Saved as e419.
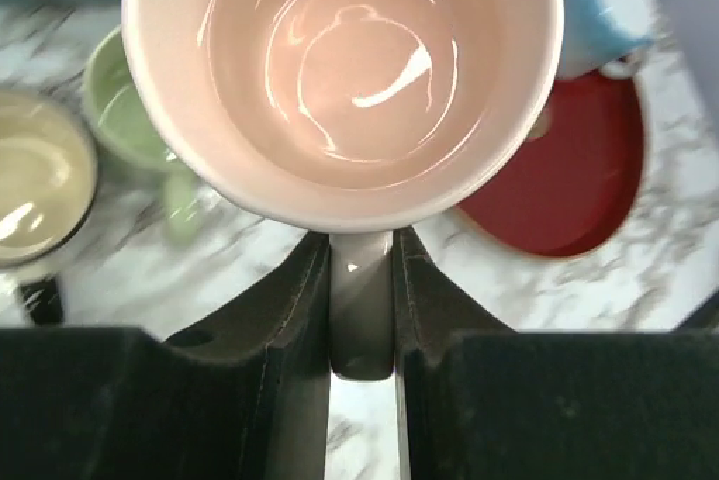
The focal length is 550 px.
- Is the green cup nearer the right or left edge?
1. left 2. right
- 1. left
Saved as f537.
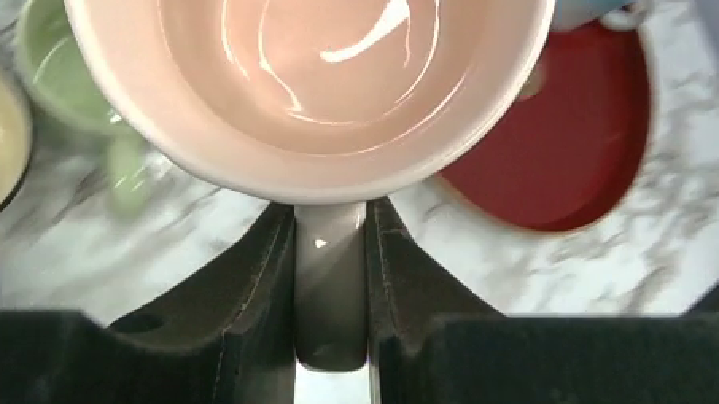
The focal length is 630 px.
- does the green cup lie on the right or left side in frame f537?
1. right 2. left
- 2. left
